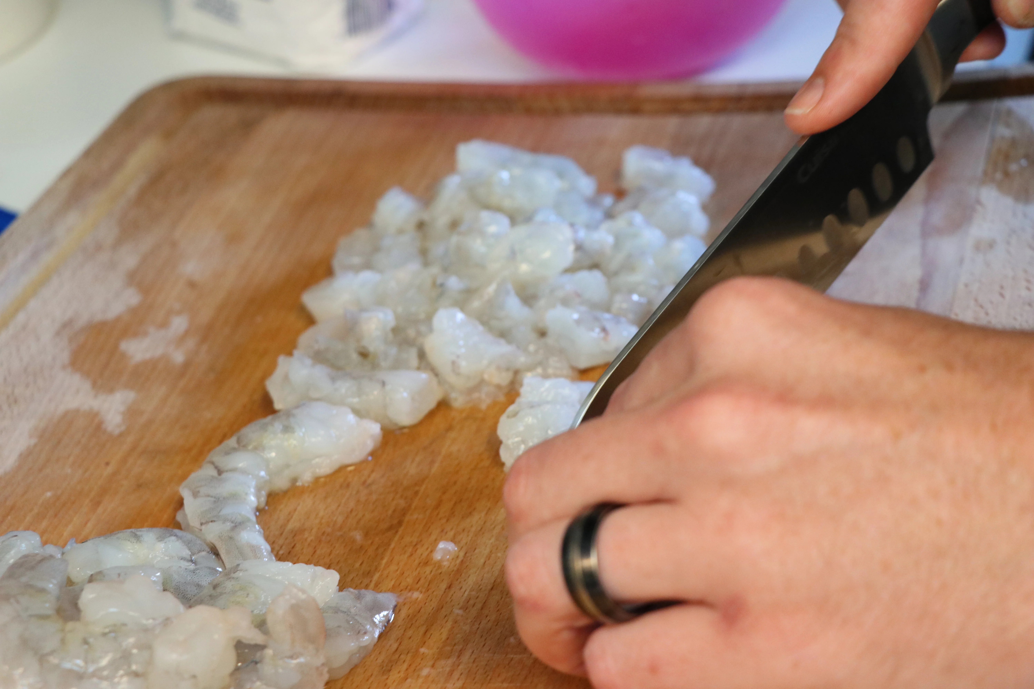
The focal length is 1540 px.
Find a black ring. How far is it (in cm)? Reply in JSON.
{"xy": [589, 570], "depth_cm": 27.3}
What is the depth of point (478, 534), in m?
0.356
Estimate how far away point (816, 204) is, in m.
0.366
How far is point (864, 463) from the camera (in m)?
0.266
